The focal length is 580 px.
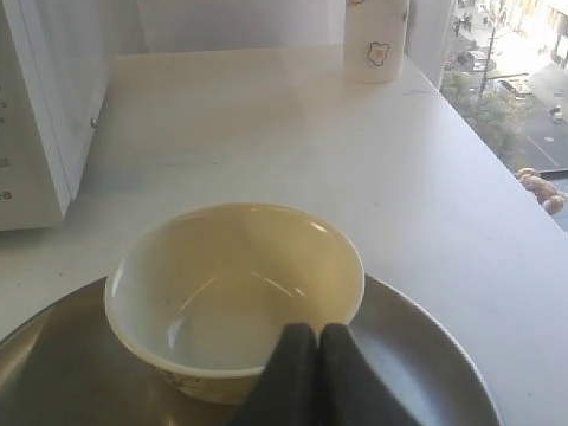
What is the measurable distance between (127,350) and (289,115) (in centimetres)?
33.5

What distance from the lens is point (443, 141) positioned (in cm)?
55.1

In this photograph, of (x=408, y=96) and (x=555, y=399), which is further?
(x=408, y=96)

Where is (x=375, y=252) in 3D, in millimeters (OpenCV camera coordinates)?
(65, 28, 408)

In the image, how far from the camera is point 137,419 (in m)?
0.292

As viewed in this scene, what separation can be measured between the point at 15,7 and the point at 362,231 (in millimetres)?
261

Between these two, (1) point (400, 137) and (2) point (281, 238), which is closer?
(2) point (281, 238)

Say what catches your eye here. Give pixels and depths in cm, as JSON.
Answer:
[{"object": "bowl", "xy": [231, 295], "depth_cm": 34.9}, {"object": "bottle", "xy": [376, 15], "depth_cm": 62.2}, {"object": "tray", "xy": [425, 369], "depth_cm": 30.8}]

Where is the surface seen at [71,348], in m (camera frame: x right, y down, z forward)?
(-0.116, 0.075, 0.327)

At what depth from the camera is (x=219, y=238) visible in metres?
0.344

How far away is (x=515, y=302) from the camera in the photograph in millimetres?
365

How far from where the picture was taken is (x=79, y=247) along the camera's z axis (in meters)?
0.414

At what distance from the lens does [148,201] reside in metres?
0.462

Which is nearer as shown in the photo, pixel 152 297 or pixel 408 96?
pixel 152 297

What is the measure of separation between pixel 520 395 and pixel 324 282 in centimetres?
11.9

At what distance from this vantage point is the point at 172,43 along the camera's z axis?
2.510ft

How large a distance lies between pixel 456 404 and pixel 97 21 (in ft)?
1.524

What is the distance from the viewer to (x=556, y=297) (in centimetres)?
36.9
